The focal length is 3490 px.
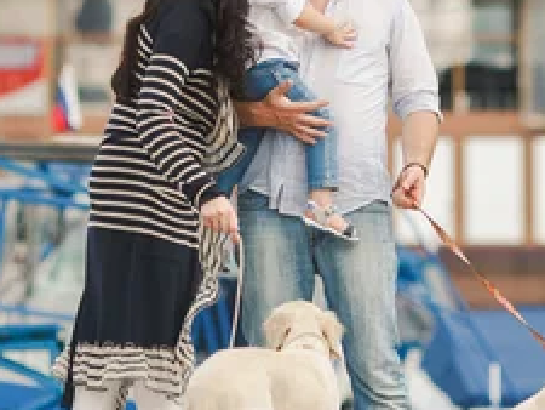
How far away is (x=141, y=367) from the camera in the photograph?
9.61 meters

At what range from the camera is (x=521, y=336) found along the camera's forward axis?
105 feet

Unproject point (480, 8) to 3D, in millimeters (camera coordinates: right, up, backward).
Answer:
(3508, 3304, -58643)

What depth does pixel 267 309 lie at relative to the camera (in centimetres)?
961

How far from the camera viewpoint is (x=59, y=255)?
26471 mm

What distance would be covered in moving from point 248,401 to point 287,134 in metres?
1.20

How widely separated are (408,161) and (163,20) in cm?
90

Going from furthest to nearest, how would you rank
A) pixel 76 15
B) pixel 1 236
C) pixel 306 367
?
pixel 76 15, pixel 1 236, pixel 306 367

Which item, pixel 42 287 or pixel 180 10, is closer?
pixel 180 10

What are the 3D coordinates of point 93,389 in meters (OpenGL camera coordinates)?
(-0.50, -0.51, -9.69)

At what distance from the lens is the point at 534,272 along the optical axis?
56.9 metres

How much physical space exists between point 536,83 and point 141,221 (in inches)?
1830

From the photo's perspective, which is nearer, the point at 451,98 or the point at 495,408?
the point at 495,408

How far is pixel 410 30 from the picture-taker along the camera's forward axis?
32.9ft

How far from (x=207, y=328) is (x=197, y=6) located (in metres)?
10.8

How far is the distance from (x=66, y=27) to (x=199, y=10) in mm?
46694

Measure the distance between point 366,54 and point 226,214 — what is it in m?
0.96

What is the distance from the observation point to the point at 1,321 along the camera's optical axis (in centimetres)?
2567

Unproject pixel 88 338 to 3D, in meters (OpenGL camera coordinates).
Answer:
(-0.51, -0.37, -9.68)

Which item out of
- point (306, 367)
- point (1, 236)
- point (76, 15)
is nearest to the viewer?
point (306, 367)

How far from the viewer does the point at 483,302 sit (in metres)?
55.1

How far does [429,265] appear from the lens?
27.7m

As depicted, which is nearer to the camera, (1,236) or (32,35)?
(1,236)
